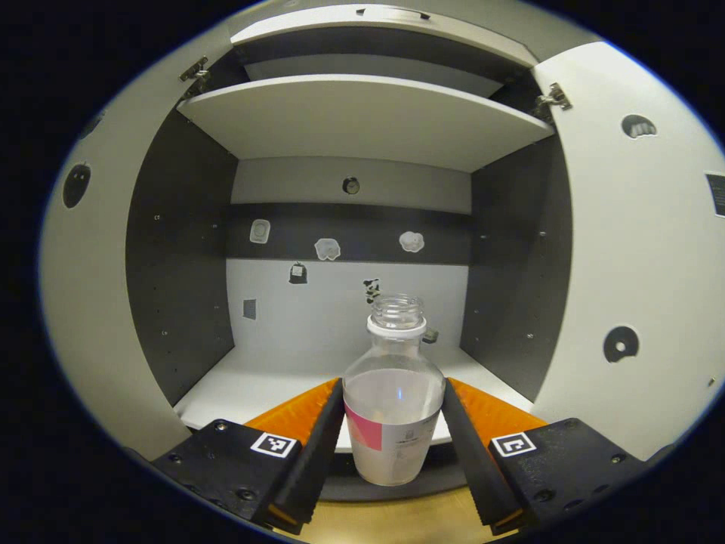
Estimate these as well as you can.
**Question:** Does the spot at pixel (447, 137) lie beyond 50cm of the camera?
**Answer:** No.

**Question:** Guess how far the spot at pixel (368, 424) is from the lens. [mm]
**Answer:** 99mm.

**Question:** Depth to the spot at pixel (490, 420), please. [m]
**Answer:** 0.077m.

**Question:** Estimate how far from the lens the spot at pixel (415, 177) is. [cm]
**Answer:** 40.7cm.

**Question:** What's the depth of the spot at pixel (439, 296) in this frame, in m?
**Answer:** 0.445m.

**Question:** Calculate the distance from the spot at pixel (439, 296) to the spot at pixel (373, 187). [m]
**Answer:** 0.263m.

